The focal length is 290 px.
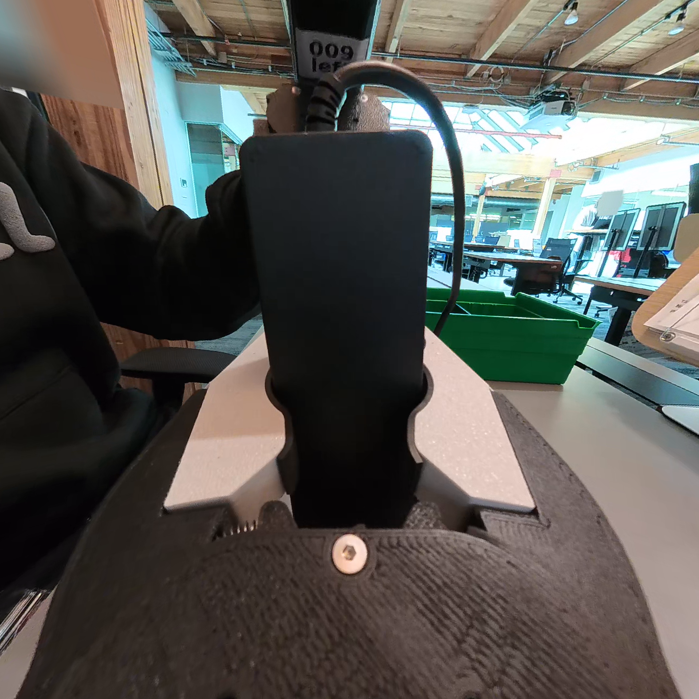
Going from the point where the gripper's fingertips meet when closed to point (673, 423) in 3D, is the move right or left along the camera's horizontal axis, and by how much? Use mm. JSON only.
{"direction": "right", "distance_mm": 397}

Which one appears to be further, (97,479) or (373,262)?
(97,479)

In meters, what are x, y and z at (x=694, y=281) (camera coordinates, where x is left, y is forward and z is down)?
(-0.409, 0.347, -0.080)

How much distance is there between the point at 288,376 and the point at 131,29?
1054 mm

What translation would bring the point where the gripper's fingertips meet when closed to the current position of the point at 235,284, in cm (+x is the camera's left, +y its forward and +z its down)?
(12.7, 17.4, -5.8)

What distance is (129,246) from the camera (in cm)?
32.9

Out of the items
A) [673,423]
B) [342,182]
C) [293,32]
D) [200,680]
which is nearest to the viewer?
[200,680]

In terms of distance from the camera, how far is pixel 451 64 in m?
4.30

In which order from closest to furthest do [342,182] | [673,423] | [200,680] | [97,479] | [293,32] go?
[200,680] < [342,182] < [293,32] < [97,479] < [673,423]

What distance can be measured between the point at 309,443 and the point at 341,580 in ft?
0.16

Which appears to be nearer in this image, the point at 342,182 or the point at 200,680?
the point at 200,680

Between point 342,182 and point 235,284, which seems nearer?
point 342,182

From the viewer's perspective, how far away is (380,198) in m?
0.07

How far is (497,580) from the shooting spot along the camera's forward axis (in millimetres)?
47

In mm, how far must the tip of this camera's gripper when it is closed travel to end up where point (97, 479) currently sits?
279

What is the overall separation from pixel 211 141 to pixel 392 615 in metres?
6.33

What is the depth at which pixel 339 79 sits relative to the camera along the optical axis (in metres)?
0.07

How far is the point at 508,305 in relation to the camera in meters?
0.59

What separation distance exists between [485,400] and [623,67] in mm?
7193

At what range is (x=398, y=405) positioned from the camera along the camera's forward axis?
0.295 ft

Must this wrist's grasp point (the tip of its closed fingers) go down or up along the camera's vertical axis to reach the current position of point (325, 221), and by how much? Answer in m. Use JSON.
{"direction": "up", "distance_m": 0.016}

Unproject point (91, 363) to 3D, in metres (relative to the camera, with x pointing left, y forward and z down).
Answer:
(0.290, 0.330, 0.015)

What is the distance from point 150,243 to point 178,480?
1.189 ft

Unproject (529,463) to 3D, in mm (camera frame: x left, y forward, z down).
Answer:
(-42, 69, 27)

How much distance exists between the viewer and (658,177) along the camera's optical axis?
4.78m

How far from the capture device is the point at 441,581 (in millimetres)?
47

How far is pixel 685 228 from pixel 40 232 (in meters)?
2.37
